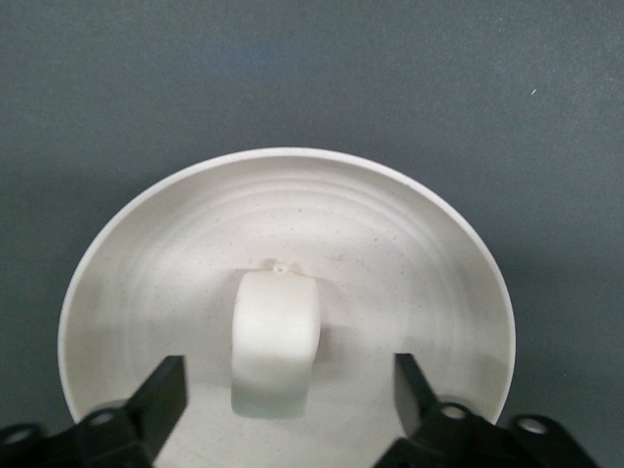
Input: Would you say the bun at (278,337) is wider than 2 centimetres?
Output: Yep
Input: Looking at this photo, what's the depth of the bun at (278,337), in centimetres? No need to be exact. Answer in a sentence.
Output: From the viewpoint of this photo, the bun at (278,337) is 15 centimetres away.
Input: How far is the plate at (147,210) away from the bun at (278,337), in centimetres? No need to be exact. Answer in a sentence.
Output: The plate at (147,210) and the bun at (278,337) sit about 7 centimetres from each other.
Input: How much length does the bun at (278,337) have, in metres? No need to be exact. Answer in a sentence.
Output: The span of the bun at (278,337) along its longest direction is 0.06 metres.
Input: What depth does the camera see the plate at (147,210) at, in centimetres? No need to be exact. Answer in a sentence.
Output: The distance from the camera to the plate at (147,210) is 15 centimetres.
